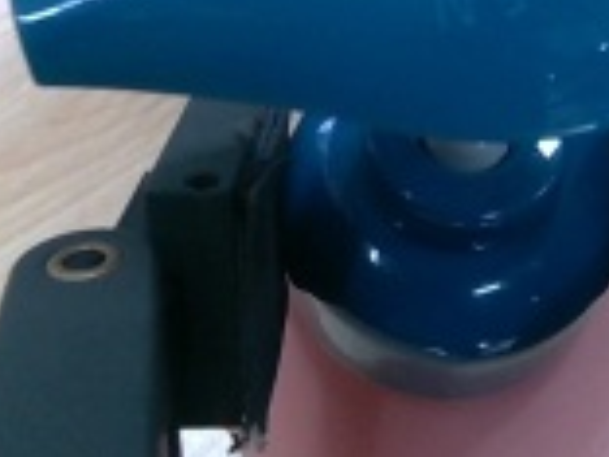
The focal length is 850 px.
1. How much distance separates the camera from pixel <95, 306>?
About 7.3 centimetres from the camera.
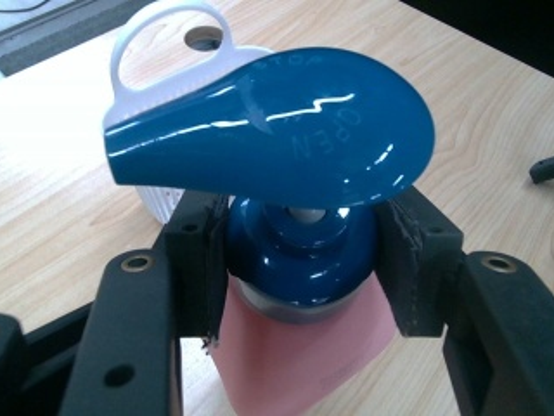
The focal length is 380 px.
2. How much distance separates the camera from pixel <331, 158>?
About 6.7 centimetres from the camera.
